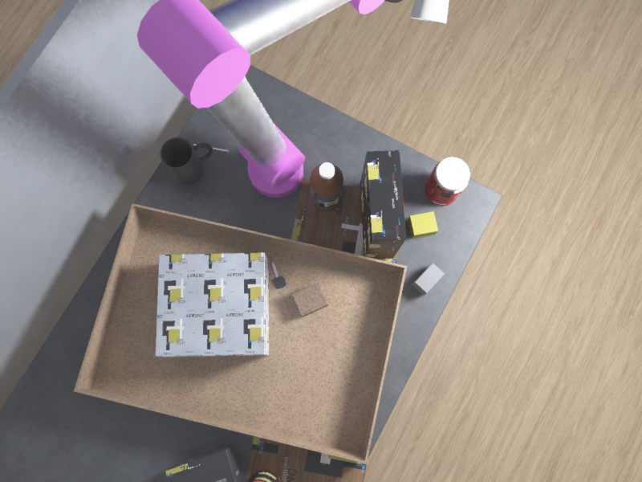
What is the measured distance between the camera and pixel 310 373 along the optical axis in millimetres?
1224

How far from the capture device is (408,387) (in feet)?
6.358

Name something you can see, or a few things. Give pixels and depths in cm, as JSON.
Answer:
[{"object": "key", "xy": [278, 279], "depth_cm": 126.3}, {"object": "block", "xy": [428, 279], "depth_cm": 122.8}]

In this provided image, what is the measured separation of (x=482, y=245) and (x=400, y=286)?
0.945 metres

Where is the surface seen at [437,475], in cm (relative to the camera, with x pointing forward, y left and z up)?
(188.0, -38.3, -76.7)

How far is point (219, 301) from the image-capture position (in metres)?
1.165

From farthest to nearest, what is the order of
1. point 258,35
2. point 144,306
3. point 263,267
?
point 144,306
point 263,267
point 258,35

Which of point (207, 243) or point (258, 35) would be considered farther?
point (207, 243)

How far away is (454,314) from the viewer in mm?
1988

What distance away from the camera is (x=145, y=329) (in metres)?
1.244

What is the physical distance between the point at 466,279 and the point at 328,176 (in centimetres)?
105.2

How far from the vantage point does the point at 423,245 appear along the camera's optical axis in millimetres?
1284

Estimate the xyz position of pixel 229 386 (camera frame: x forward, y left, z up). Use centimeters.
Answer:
(121.9, 19.5, -30.8)

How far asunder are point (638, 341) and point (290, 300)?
137.2cm

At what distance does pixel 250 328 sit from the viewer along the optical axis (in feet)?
3.785

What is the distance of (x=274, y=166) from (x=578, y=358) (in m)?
1.370

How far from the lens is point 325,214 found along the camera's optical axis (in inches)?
51.16
